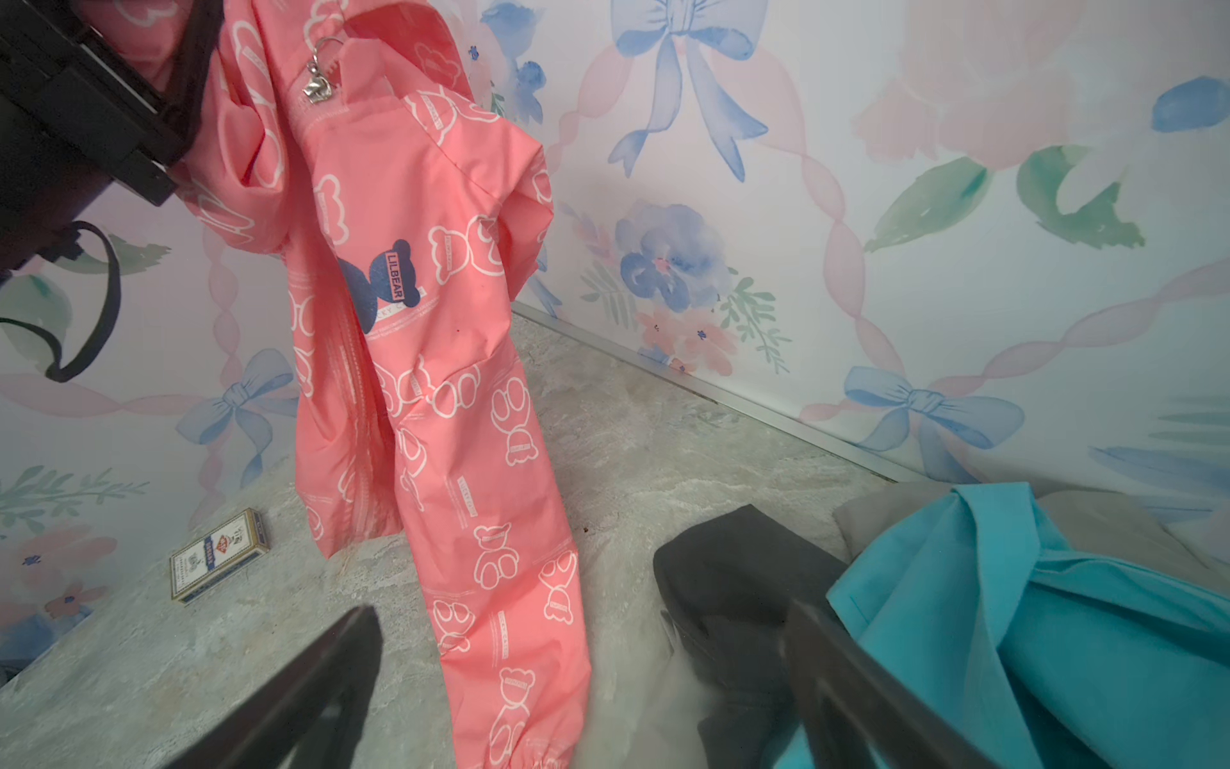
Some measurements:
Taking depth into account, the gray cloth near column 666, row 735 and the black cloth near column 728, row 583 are 12.0 cm apart.
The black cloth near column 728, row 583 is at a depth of 38.0 cm.
